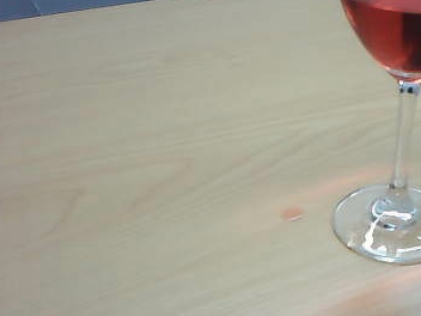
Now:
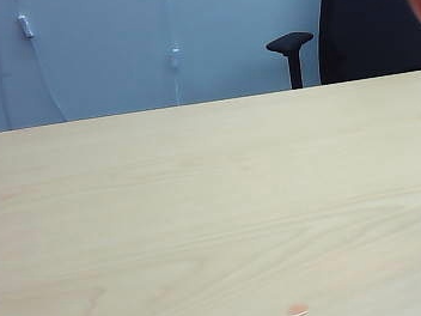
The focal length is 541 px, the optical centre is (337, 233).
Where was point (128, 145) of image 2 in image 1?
[106, 40]
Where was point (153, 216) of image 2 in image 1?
[135, 115]
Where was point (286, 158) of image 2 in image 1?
[279, 55]
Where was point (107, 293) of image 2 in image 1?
[85, 195]
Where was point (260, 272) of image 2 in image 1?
[251, 174]
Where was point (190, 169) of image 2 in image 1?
[175, 66]
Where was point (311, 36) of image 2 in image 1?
out of view
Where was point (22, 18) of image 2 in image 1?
out of view
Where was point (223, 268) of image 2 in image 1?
[211, 170]
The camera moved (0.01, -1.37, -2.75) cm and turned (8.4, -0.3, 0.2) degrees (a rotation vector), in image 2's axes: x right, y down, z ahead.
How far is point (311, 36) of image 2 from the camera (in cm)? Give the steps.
Same point in image 1: out of view, so can't triangulate
Depth by eye ≈ 179.0 cm
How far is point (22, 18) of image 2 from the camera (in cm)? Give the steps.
Same point in image 1: out of view, so can't triangulate
Depth by eye ≈ 154.3 cm
